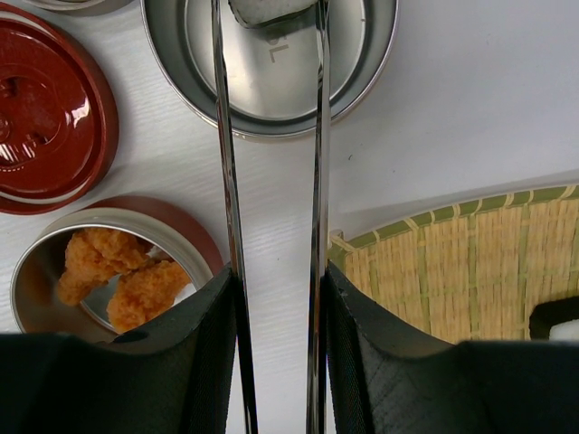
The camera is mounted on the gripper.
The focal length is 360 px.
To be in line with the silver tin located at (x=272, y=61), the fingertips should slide 0.006m to the left.
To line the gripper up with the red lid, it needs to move 0.133m to the left.
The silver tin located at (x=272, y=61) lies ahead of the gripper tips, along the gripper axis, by 0.121m.
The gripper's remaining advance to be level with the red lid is 0.099m.
